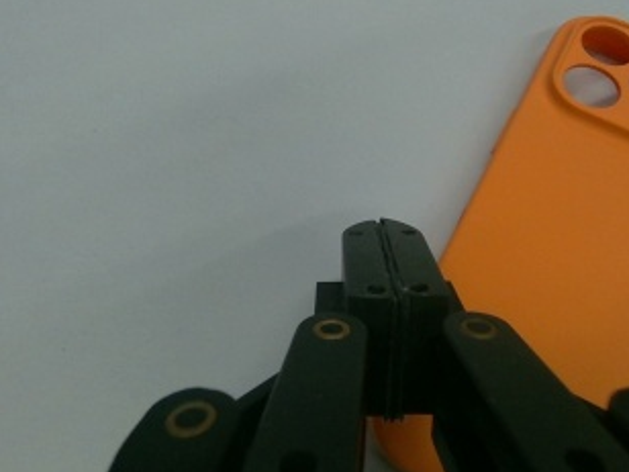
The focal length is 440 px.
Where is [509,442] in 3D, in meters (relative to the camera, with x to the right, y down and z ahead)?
(0.022, 0.024, 0.050)

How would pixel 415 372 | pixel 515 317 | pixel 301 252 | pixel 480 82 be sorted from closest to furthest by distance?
1. pixel 415 372
2. pixel 515 317
3. pixel 301 252
4. pixel 480 82

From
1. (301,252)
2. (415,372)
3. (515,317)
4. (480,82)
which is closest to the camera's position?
(415,372)

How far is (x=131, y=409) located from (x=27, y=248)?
0.054 meters

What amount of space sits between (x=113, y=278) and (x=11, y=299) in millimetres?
26

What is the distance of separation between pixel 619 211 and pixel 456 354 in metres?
0.083

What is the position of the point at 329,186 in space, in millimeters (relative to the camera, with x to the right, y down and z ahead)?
(5, -14, 128)

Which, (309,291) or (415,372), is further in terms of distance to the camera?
(309,291)

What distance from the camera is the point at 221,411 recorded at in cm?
5.8

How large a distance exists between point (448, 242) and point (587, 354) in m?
0.043

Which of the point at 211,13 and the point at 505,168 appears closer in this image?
the point at 505,168

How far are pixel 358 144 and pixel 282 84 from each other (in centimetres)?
3.3

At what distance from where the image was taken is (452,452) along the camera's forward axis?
7.2 centimetres

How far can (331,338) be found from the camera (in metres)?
0.067

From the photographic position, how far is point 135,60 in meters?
0.149

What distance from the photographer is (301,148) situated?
13.4 cm

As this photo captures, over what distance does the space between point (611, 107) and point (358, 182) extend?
0.250 ft

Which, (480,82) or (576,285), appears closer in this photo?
(576,285)

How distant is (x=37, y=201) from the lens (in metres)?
0.128

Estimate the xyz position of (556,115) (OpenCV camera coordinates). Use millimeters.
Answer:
(71, -35, 126)

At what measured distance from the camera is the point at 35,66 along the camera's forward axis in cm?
14.9

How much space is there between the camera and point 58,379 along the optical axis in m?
0.108

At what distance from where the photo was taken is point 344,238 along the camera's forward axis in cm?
9.3
